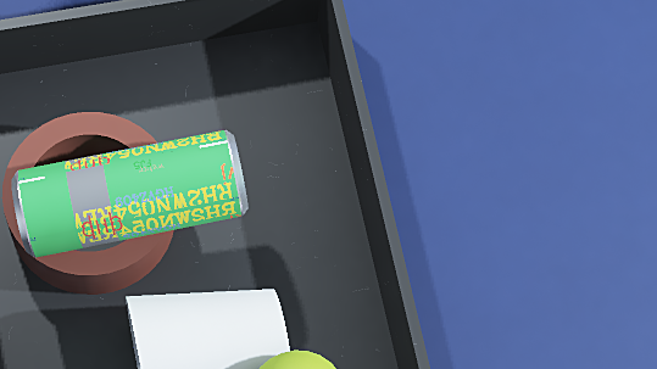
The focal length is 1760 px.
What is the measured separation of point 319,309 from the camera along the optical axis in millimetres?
1129

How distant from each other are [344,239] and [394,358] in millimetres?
85

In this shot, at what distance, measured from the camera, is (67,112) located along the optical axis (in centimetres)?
115.4

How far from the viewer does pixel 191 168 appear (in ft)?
3.402

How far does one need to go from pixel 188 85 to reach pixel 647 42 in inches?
12.54

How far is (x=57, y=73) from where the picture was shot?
1.162 metres

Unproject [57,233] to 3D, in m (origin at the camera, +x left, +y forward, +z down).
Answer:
(0.158, 1.034, 0.029)

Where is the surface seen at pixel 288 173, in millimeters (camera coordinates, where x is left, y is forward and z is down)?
(26, 1155, -7)

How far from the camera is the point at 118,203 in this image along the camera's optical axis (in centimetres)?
103.3

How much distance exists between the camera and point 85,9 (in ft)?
3.609

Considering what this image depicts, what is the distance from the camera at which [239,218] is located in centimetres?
114.3

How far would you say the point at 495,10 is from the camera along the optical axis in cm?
120.7

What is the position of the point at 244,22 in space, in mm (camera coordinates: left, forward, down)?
(55, 1164, -107)

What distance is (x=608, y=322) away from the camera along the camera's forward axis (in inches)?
45.14
